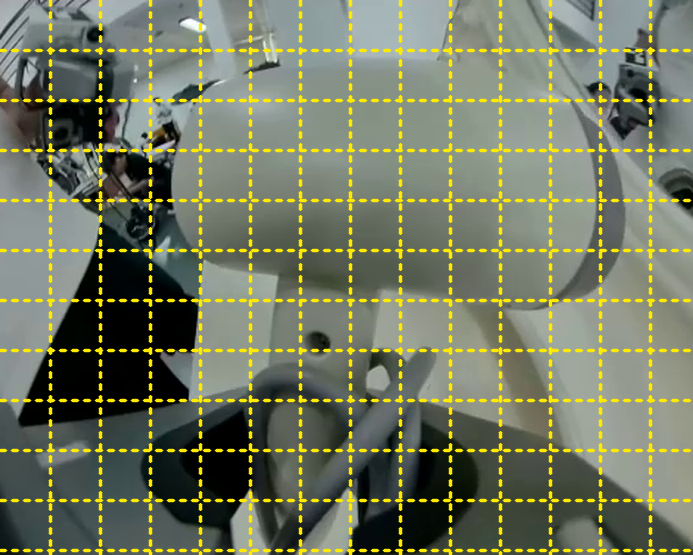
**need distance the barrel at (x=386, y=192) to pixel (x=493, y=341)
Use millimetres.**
A string stretched from the barrel at (x=386, y=192) to pixel (x=493, y=341) would measure 242 mm.

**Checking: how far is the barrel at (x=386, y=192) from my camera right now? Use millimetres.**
Along the camera's viewing axis, the barrel at (x=386, y=192) is 55 mm out.

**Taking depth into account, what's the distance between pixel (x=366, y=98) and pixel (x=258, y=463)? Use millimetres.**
Measured point to point, pixel (x=366, y=98) and pixel (x=258, y=463) are 129 mm apart.

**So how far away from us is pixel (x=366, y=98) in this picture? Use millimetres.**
Measured from the camera, pixel (x=366, y=98) is 51 mm away.

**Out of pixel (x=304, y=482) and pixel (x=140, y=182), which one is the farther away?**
Comparing pixel (x=140, y=182) and pixel (x=304, y=482), the more distant object is pixel (x=140, y=182).

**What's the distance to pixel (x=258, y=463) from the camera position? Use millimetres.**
The image puts pixel (x=258, y=463) at a depth of 68 mm.

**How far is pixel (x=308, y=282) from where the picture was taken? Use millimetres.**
The distance between the lens and pixel (x=308, y=282) is 70 mm.

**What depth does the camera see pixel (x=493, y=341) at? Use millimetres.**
The estimated depth of pixel (x=493, y=341) from the camera is 221 mm.

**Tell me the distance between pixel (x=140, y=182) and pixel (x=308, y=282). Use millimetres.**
Pixel (x=140, y=182) and pixel (x=308, y=282) are 2522 mm apart.

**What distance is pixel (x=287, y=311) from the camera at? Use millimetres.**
Pixel (x=287, y=311) lies at roughly 70 mm from the camera.

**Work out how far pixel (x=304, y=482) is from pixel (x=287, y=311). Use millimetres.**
Pixel (x=287, y=311) lies at a distance from pixel (x=304, y=482) of about 66 mm.

